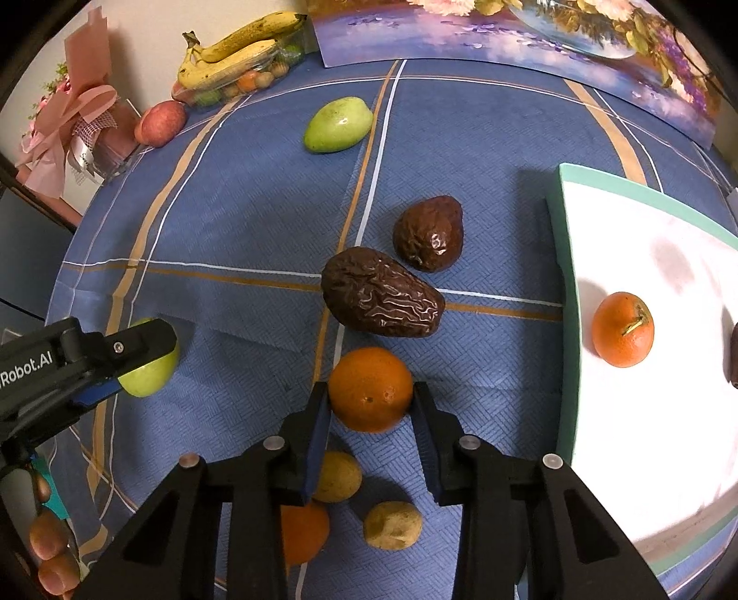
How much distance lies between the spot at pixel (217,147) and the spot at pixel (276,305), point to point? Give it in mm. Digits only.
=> 215
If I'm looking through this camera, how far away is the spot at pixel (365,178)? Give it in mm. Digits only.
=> 168
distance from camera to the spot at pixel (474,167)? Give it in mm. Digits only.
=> 153
